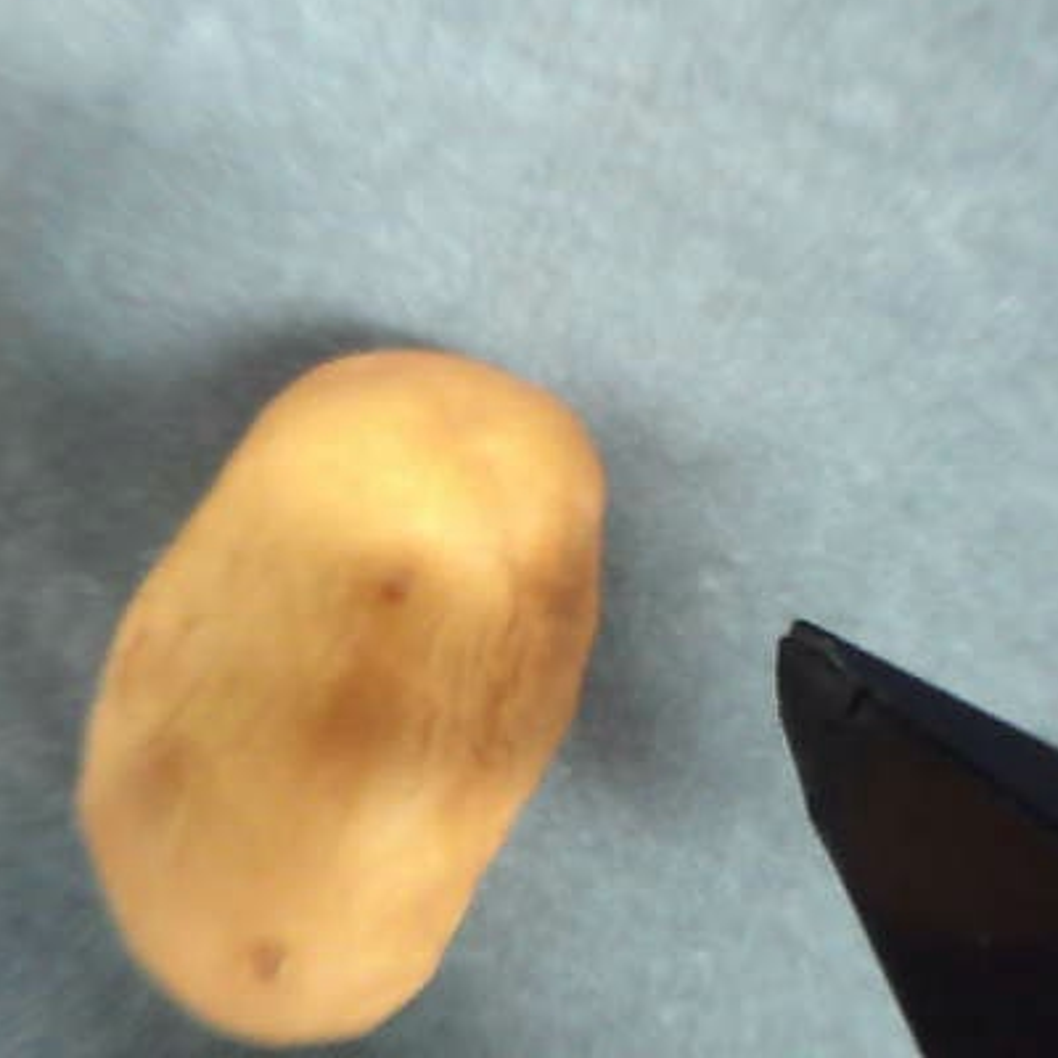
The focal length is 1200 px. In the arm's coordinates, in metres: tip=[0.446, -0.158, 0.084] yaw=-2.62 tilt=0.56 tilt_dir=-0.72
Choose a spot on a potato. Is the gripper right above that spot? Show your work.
Potato: at (347, 691)
Spot straight below the gripper: (396, 665)
Offset right in the image ≈ -0.006 m
Offset up in the image ≈ -0.002 m
Image right, in the arm's axes = (cos(yaw), sin(yaw)) = (cos(-2.62), sin(-2.62)) = (-0.867, -0.498)
Image up, in the arm's axes = (-sin(yaw), cos(yaw)) = (0.498, -0.867)
Move = offset right · image right + offset up · image up = -0.006 · (-0.867, -0.498) + (-0.002) · (0.498, -0.867) = (0.004, 0.005) m
New position = tip + move = (0.446, -0.158) + (0.004, 0.005) = (0.450, -0.153) m
Length of the move = √(0.004² + 0.005²) = 0.006 m
Lined up (within 0.02 m)? 0.006 < 0.02, so yes
